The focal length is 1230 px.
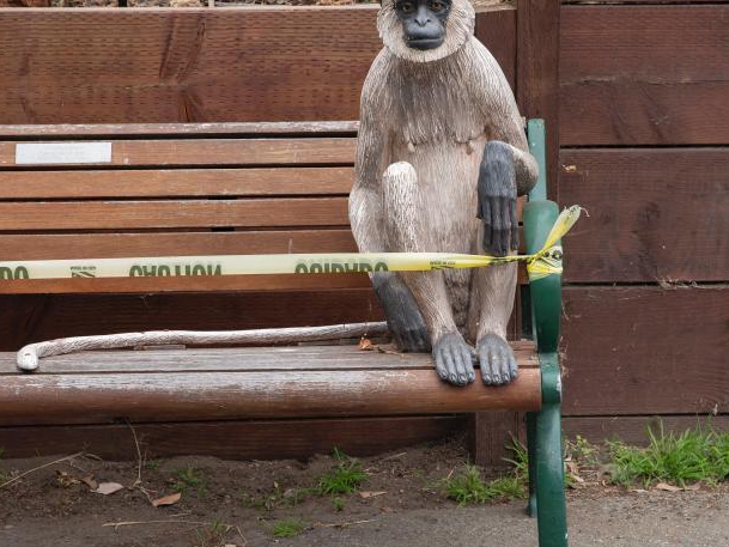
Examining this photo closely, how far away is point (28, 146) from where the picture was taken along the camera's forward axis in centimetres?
340

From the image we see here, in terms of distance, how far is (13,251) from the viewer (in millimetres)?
3335

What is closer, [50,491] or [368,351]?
[368,351]

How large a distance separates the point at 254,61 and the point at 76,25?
1.68ft

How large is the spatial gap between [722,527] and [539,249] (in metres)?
1.01

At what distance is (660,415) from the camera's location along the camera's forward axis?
368 centimetres

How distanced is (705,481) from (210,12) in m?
1.94

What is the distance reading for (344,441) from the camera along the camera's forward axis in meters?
3.74

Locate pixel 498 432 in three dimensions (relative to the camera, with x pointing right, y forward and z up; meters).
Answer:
(0.39, 3.57, -0.46)

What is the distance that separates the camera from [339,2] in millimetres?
4211

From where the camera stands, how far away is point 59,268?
2.94 metres

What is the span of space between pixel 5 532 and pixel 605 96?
205 cm

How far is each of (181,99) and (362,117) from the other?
877 millimetres

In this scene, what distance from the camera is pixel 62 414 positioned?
2603 millimetres

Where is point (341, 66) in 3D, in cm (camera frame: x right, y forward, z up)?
(-7, 353, 60)

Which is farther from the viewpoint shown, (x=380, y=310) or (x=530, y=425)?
(x=380, y=310)

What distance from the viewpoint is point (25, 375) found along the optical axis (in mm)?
2627

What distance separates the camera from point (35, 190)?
3356mm

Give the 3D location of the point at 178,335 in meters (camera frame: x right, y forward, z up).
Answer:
(-0.45, 2.99, -0.15)

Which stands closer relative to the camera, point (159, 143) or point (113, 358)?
point (113, 358)

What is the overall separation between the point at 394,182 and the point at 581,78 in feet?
3.32
